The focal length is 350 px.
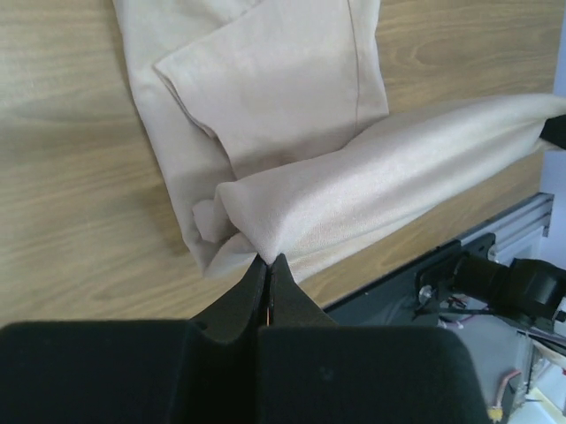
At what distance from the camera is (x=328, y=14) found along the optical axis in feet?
1.02

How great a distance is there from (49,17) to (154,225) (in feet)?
0.48

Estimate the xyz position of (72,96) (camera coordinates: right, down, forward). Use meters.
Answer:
(-0.137, -0.077, 0.221)

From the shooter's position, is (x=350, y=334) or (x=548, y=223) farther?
(x=548, y=223)

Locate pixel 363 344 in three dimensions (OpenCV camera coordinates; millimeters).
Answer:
(7, 12, 32)

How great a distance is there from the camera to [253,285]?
0.10 meters

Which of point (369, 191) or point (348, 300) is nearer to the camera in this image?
point (369, 191)

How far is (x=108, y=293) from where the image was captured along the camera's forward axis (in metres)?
0.26

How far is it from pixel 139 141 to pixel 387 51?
0.27 metres

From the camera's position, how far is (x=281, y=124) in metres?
0.31

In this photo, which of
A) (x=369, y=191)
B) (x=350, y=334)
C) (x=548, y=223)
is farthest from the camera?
(x=548, y=223)

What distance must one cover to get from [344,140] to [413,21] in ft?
0.51

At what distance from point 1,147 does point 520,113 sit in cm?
32.4

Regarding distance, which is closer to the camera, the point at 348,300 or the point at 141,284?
the point at 141,284

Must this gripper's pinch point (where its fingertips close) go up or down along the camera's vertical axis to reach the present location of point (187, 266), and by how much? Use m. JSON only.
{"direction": "down", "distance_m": 0.024}

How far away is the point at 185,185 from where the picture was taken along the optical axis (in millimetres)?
275

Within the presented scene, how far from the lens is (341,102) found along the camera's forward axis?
343 millimetres

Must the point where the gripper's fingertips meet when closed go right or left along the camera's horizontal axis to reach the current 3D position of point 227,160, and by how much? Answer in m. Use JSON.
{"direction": "left", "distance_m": 0.042}

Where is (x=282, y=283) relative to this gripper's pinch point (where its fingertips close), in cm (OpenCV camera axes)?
(0.6, 0.2, -4.4)

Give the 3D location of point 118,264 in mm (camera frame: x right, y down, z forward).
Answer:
(-127, 37, 262)

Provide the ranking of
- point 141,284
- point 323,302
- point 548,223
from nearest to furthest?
point 141,284, point 323,302, point 548,223

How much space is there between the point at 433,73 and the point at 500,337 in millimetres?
581

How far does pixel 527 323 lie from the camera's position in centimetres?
42.8

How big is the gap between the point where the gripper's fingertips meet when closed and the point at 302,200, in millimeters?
29

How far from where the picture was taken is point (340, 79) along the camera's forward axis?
0.34 m

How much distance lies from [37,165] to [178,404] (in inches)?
9.50

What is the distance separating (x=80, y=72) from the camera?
0.22 metres
